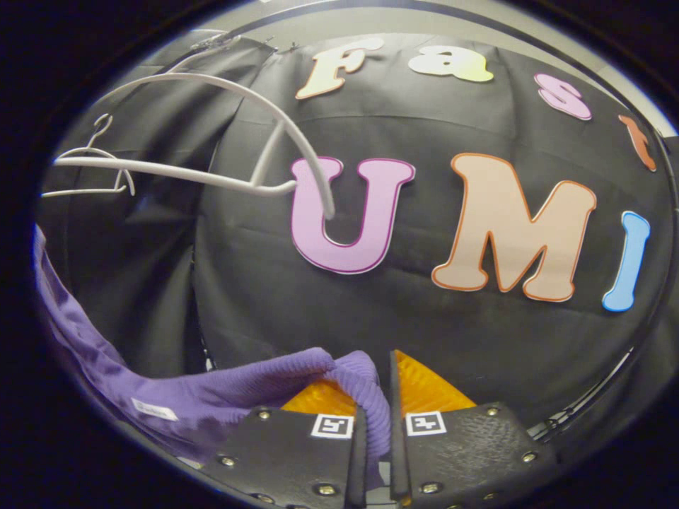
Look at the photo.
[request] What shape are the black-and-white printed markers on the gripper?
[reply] Roughly square
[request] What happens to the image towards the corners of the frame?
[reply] It darkens to black
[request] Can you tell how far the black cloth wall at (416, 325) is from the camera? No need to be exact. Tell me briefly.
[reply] The black cloth wall at (416, 325) sits about 41 cm away.
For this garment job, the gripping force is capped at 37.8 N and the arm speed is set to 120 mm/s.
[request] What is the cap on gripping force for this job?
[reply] The gripping force is capped at 37.8 N.
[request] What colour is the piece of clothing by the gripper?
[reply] The piece of clothing is purple.
